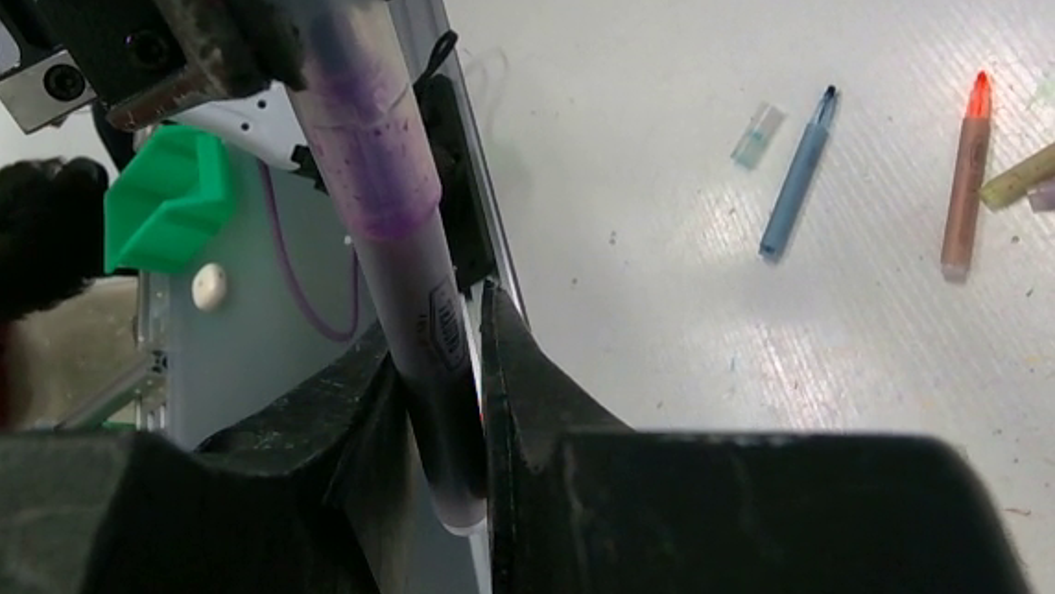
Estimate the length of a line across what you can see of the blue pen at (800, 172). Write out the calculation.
True size ≈ 10.7 cm
Edge pixels: (767, 260), (833, 87)
Apparent size = √((833 - 767)² + (260 - 87)²) = 185 px
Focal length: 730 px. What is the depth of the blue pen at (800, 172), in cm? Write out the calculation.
Depth = focal length · true size / apparent size = 730 · 10.7 / 185 = 42.2 cm
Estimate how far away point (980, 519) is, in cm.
3.2
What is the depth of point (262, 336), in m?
0.744
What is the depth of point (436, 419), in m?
0.114
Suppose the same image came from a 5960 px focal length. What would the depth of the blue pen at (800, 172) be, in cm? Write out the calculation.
Depth = focal length · true size / apparent size = 5960 · 10.7 / 185 = 344.7 cm
